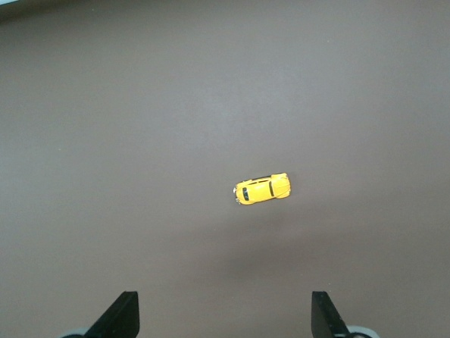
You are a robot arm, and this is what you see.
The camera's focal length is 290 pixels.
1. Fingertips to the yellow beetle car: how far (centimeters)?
Roughly 39.3cm
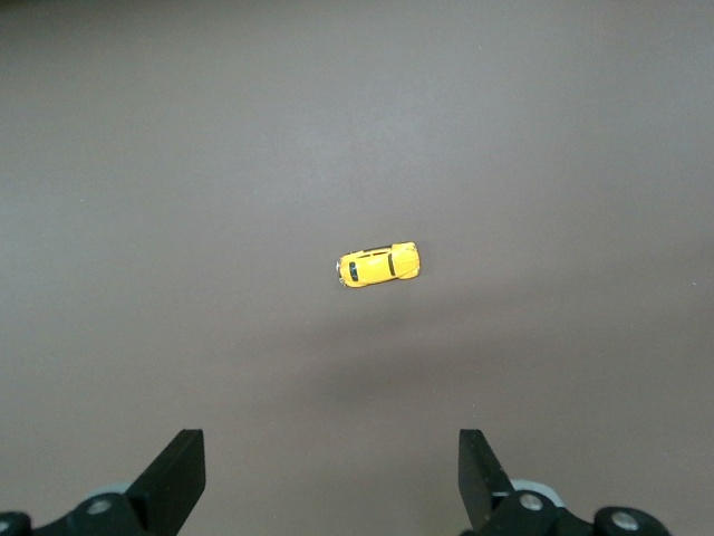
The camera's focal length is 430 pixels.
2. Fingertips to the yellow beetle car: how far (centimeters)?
Roughly 39.6cm
